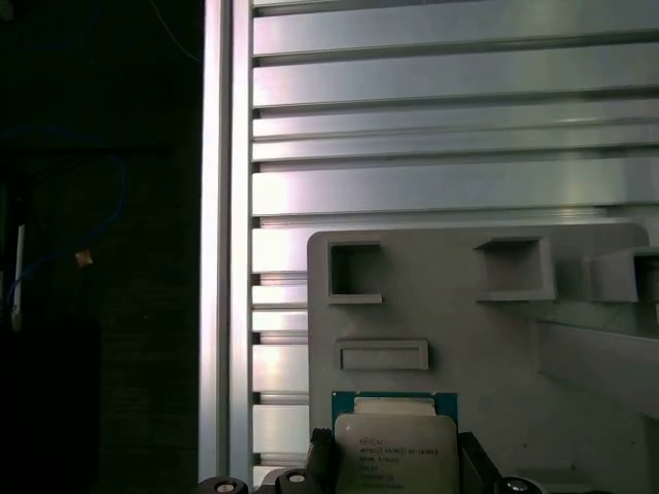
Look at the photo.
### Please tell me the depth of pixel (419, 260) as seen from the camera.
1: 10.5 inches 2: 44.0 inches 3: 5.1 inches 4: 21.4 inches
1

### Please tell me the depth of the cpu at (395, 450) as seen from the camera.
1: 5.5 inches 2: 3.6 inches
1

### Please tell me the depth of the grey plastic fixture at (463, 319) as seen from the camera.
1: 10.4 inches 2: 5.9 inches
1

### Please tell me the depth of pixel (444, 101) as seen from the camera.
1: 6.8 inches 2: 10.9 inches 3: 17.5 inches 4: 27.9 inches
2

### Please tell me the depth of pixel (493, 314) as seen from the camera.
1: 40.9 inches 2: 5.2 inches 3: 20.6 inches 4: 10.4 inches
4

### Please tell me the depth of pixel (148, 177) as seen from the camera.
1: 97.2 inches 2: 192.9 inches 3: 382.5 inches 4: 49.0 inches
4

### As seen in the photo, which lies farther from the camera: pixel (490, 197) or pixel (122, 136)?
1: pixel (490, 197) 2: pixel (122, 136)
2

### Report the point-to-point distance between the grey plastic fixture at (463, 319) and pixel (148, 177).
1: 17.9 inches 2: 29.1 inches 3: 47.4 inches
3

